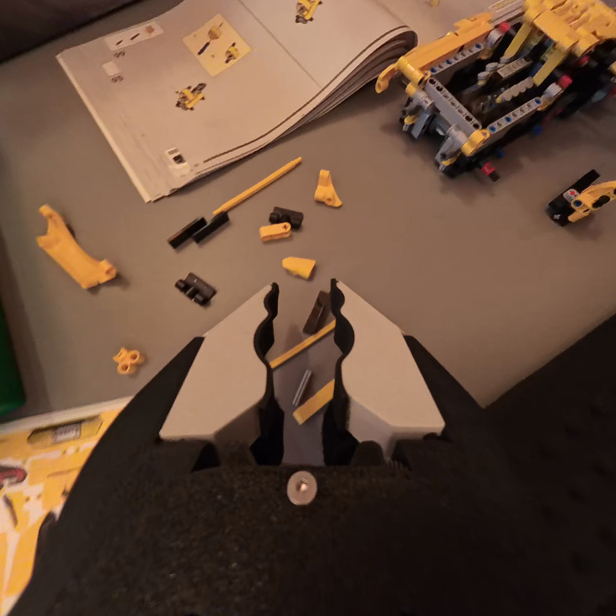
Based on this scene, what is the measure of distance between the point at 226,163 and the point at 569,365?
287 millimetres

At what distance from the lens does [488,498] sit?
5.2 centimetres

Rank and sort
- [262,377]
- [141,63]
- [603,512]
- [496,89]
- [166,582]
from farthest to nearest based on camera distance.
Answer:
[141,63] → [496,89] → [603,512] → [262,377] → [166,582]

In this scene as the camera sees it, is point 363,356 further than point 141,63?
No

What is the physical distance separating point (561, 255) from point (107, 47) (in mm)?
443

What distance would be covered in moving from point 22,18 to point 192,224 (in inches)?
9.95

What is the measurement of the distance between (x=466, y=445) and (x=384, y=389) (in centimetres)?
2.2

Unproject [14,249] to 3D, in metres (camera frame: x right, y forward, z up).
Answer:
(-0.215, 0.190, 0.043)

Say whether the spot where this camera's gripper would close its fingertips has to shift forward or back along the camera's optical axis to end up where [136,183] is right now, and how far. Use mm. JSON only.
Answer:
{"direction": "forward", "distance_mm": 55}

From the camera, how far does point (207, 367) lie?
0.264 feet

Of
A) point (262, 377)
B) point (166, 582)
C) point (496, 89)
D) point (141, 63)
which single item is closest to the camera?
point (166, 582)

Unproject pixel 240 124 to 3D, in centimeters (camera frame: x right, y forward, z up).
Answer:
(-5.8, 22.4, 15.9)

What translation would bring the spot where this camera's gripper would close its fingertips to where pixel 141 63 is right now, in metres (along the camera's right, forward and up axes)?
(-0.155, 0.087, 0.212)

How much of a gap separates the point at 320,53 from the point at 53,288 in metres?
0.28

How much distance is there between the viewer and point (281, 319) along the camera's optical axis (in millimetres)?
184

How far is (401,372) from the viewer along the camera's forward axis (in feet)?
0.26

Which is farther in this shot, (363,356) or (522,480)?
(363,356)

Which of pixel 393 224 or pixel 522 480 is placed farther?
pixel 393 224

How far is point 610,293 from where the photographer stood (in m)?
0.20

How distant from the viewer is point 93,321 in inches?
7.03

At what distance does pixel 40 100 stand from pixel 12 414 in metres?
0.26

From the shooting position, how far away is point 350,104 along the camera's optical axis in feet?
0.79

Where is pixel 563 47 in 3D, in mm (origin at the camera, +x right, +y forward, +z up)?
(174, 176, 177)

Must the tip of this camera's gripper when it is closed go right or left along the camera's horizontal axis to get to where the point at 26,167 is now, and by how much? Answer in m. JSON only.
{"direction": "left", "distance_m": 0.227}

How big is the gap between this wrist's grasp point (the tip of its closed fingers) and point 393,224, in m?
0.10

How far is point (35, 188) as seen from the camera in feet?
0.67

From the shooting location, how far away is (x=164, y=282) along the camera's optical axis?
7.41 inches
